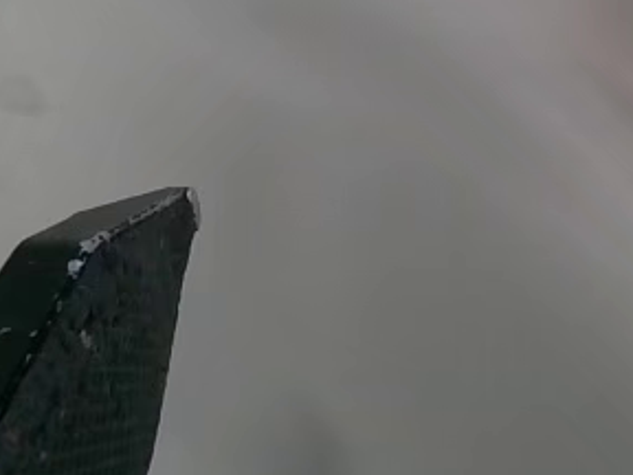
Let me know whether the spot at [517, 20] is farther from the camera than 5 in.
yes
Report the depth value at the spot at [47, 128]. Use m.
The spot at [47, 128] appears at a camera distance of 0.164 m.
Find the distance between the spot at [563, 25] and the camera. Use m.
The distance between the lens and the spot at [563, 25] is 0.195 m.
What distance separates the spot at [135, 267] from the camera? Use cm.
The distance between the lens and the spot at [135, 267] is 8.5 cm.
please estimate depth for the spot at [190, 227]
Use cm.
From the viewpoint of this photo, the spot at [190, 227] is 10.1 cm away.
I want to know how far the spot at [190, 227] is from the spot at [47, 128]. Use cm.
Measured point to point, the spot at [190, 227] and the spot at [47, 128] are 7.4 cm apart.
